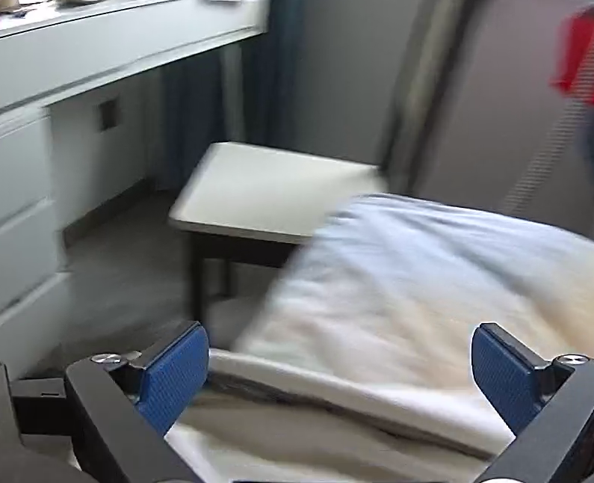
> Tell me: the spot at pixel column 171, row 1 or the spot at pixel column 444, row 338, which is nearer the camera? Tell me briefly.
The spot at pixel column 444, row 338, I think.
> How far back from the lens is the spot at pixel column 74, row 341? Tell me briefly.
1288 millimeters, roughly.
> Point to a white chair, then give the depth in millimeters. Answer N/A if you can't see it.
column 270, row 194, 1104 millimeters
